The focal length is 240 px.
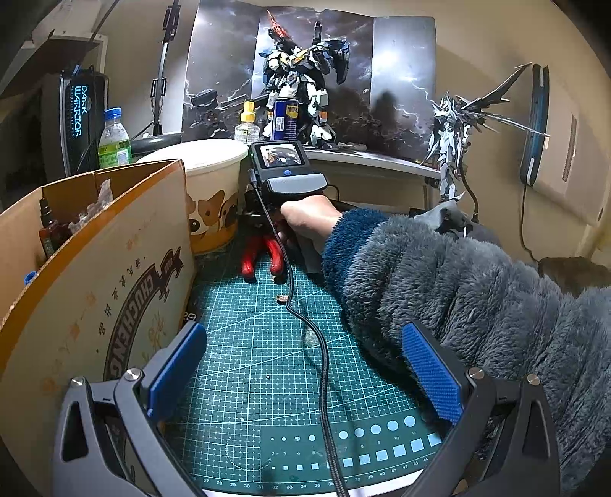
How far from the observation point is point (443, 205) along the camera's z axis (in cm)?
34.2

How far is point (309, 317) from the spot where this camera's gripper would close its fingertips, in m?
0.123

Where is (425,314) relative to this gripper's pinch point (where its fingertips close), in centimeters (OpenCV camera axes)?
(8.2, 0.5, 1.2)

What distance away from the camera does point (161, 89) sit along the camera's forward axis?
329mm

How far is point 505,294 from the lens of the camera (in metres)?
0.113

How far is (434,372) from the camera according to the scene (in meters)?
0.076

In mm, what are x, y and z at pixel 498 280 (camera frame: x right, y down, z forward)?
(129, 16, 117)

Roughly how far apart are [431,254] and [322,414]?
0.148 meters

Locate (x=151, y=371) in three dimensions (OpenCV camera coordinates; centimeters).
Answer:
(-5.7, 4.3, 6.7)

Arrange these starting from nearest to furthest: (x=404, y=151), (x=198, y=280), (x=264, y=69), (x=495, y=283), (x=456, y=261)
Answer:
(x=495, y=283)
(x=456, y=261)
(x=198, y=280)
(x=264, y=69)
(x=404, y=151)

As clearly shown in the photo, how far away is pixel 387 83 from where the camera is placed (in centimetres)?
41.1

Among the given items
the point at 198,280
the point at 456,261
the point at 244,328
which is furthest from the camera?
the point at 198,280

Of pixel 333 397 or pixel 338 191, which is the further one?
pixel 338 191

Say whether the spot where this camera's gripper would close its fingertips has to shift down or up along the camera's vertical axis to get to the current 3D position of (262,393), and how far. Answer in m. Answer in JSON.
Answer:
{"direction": "down", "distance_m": 0.078}

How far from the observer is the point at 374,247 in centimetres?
17.6

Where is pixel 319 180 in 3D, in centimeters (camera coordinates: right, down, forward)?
(2.3, -11.4, 34.2)

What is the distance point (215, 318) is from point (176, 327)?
46 millimetres

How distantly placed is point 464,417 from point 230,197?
0.332m

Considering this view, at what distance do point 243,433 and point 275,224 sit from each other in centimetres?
26.5

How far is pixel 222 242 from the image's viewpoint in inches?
13.39

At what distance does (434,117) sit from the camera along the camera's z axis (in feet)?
1.155

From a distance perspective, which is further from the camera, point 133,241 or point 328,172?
point 328,172

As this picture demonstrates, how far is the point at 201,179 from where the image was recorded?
0.254 m

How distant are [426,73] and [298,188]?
40.9cm

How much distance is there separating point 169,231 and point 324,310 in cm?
18.2

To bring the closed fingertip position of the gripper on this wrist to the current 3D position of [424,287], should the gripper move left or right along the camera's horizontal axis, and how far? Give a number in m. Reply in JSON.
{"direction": "right", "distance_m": 0.083}

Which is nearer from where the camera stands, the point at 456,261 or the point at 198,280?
the point at 456,261
